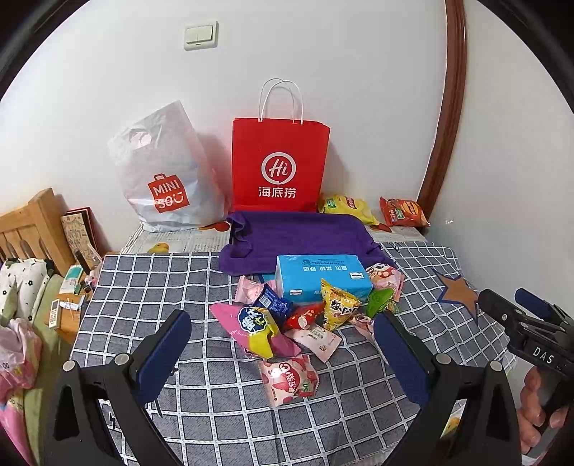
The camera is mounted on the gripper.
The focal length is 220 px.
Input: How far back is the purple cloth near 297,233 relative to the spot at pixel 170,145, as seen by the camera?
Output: about 17.0 cm
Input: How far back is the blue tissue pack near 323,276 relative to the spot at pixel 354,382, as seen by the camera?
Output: about 9.7 cm
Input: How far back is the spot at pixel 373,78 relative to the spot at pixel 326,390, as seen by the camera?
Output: about 20.7 cm
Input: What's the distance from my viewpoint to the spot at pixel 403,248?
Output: about 53.9 cm
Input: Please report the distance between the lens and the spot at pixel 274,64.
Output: about 41.9 cm
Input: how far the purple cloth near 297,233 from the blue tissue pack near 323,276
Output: about 21.9 cm
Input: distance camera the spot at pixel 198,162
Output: about 45.1 cm
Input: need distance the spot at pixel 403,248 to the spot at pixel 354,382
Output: about 40.8 cm
